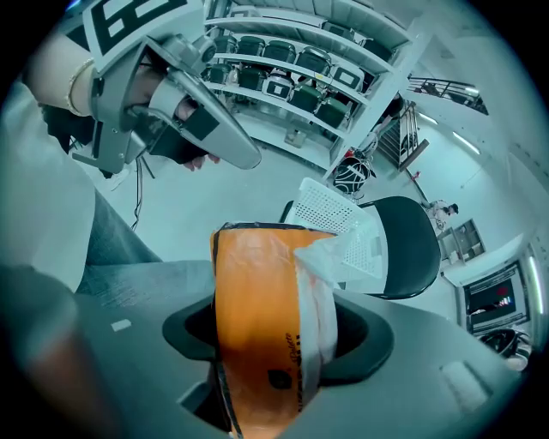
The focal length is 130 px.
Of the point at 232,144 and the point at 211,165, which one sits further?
the point at 211,165

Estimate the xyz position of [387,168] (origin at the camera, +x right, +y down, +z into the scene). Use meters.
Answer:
(2.881, -1.409, 2.553)

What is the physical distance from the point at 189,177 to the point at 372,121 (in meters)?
2.13

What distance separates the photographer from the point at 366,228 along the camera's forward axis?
0.47 m

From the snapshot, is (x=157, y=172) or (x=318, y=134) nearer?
(x=157, y=172)

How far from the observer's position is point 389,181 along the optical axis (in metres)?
2.28

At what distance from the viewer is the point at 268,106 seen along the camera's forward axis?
5.719ft

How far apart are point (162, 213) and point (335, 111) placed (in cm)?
174.9

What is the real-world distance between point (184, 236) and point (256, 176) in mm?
867

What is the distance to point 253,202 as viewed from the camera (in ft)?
3.66

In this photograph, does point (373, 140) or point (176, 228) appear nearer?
point (176, 228)

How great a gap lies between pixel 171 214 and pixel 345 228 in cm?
116.6

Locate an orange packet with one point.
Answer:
(252, 291)

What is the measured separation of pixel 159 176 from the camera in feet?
3.19

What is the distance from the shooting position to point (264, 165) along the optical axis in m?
1.40

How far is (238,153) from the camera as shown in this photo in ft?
0.35

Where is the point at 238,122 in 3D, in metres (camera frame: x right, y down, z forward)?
(-0.495, -1.405, 1.496)

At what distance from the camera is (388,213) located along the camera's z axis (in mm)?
446
